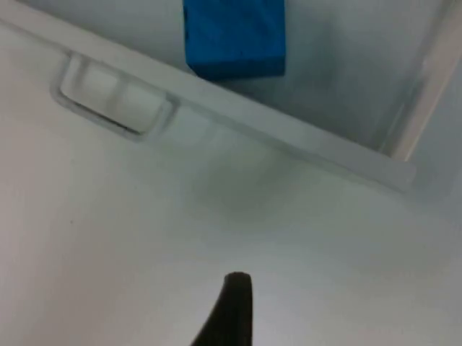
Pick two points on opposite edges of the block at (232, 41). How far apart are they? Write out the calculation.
True size ≈ 4.9 cm
Endpoints: (184, 41), (285, 41)
Size in the image = 285 − 184 = 101 px
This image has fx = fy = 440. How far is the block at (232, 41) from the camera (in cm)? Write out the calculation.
Distance from the camera = focal length × true size ÷ size in the image = 440 × 4.9 ÷ 101 = 21.3 cm
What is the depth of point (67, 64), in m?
0.279
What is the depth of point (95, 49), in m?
0.211
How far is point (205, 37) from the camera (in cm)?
21.5
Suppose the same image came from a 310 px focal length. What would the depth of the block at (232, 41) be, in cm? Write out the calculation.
Distance from the camera = focal length × true size ÷ size in the image = 310 × 4.9 ÷ 101 = 15.0 cm
